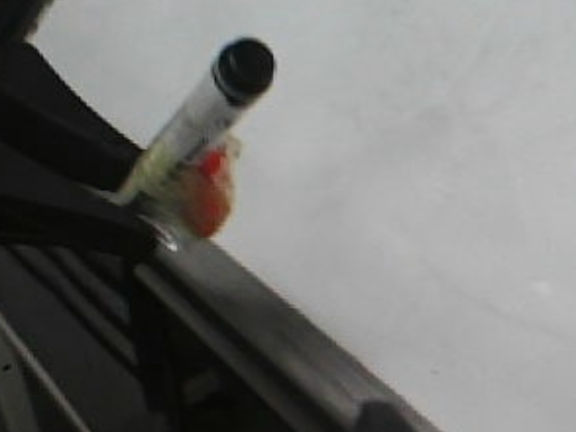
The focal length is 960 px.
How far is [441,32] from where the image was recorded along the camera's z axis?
13.42 inches

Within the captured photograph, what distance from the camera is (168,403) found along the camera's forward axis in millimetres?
606

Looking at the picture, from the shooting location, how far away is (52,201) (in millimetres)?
295

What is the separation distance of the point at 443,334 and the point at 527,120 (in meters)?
0.07

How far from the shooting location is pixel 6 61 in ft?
1.02

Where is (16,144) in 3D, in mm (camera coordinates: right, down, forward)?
(-88, -23, 312)

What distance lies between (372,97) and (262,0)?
0.268 feet

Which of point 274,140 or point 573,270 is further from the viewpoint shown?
point 274,140

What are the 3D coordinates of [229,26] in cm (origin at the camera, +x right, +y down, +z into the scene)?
(-2.6, -8.2, 41.7)

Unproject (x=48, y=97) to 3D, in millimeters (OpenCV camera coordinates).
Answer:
(-78, -39, 312)

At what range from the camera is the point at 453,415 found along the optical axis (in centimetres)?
30.5

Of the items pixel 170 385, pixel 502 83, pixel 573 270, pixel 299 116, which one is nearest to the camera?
pixel 573 270

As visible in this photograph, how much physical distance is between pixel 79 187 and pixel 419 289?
0.12m

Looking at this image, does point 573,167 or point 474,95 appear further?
point 474,95

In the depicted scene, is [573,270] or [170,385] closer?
[573,270]

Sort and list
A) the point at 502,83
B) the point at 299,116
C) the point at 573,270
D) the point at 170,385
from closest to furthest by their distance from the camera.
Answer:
the point at 573,270 → the point at 502,83 → the point at 299,116 → the point at 170,385

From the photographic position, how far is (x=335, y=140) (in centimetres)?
36.2

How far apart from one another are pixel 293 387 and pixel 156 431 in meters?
0.25

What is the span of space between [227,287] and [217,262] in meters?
0.01

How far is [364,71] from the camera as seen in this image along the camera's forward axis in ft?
1.18

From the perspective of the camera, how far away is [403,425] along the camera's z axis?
108 millimetres

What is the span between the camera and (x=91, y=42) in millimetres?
486

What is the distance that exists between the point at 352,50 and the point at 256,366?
0.13 metres
